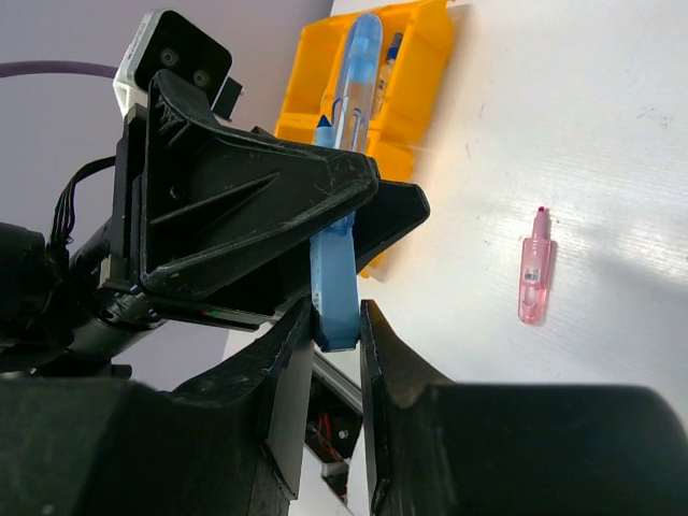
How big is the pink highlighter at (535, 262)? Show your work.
Physical size ≈ 11.6 cm
Edges: (529, 324), (541, 206)
Size in the image = √((541 − 529)² + (324 − 206)²) = 119 px
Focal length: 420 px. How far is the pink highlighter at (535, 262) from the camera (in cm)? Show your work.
Distance = focal length × physical size / size in the image = 420 × 11.6 / 119 = 40.9 cm
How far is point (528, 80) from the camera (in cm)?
44.1
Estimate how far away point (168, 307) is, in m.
0.150
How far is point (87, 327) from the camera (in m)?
0.200
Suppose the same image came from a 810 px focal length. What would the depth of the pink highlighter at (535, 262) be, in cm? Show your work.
Distance = focal length × physical size / size in the image = 810 × 11.6 / 119 = 79.0 cm
